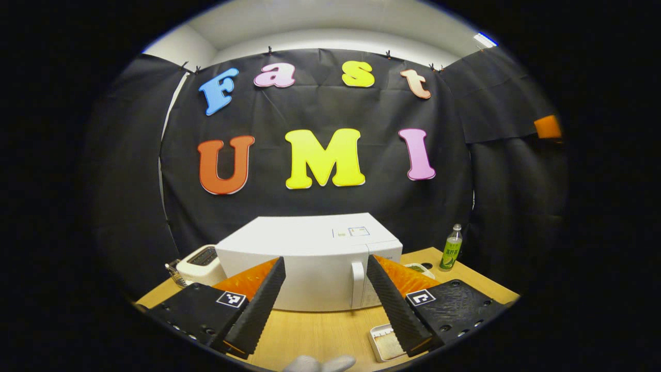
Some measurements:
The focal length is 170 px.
- Quick sanity check: the toaster located at (199, 263) more than 20 inches out from the camera?
- No.
- Pick the farther one: the bottle located at (451, 248) or the microwave located at (310, 258).
- The bottle.
- between the spot at (327, 225) and the spot at (412, 273) which is further from camera
- The spot at (327, 225).
- I want to know how far the spot at (386, 298) is from the camera.
- 3.1 inches.
- Camera distance of the spot at (415, 263)?
- 19.5 inches.
